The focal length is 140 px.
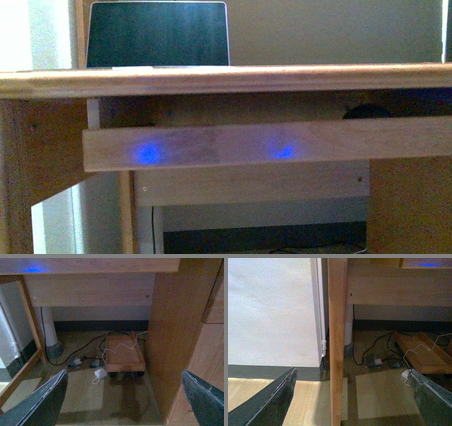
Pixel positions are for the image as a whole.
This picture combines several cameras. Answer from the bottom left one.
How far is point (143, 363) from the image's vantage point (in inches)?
34.37

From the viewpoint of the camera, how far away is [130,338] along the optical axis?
120.0cm

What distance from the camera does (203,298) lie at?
0.35 metres

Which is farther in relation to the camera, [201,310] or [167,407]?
[167,407]

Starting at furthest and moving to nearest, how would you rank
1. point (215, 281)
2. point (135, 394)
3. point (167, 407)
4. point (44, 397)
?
point (135, 394), point (167, 407), point (215, 281), point (44, 397)

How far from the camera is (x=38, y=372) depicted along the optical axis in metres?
0.94

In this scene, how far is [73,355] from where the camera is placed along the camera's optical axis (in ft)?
3.58

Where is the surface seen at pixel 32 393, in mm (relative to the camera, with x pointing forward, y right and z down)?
(73, -42, 26)

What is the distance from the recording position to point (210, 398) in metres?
0.07

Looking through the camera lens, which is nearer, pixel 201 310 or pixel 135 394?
pixel 201 310

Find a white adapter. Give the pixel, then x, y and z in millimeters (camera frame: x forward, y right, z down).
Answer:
(101, 373), at (879, -70, 189)

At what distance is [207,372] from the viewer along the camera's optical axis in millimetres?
442

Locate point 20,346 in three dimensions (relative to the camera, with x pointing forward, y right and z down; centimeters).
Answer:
(84.0, -55.7, 1.6)

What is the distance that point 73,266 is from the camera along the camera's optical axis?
27.7 centimetres

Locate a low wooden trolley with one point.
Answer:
(124, 354)

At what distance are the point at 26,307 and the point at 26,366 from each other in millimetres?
353

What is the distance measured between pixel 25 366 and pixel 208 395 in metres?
0.94

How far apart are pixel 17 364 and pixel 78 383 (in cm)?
38.4

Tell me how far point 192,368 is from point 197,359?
3.5cm
